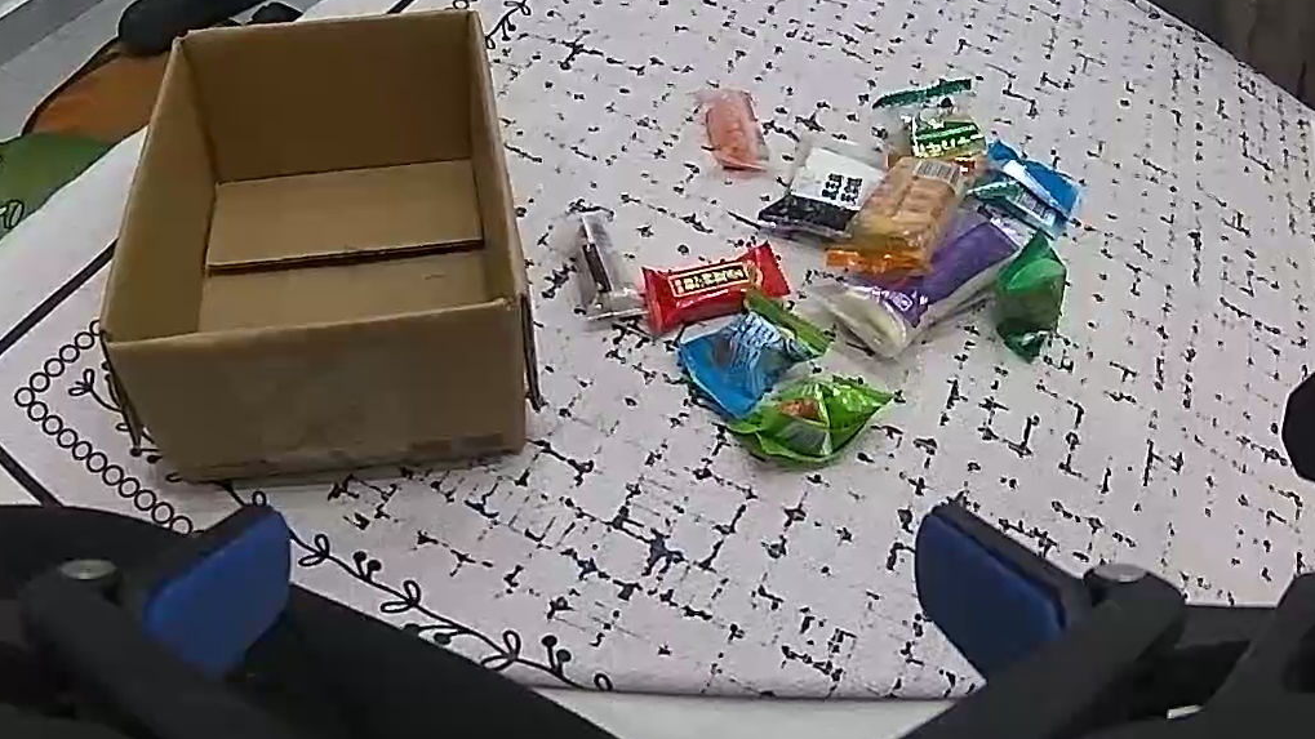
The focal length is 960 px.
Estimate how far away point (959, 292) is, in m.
0.445
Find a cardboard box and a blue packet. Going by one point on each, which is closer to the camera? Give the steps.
Cardboard box: at (327, 334), depth ≈ 31.7 cm
Blue packet: at (742, 357), depth ≈ 42.1 cm
Compare the depths: 31.7 < 42.1
Answer: cardboard box
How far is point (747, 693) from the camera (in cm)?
32.8
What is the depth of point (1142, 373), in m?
0.446
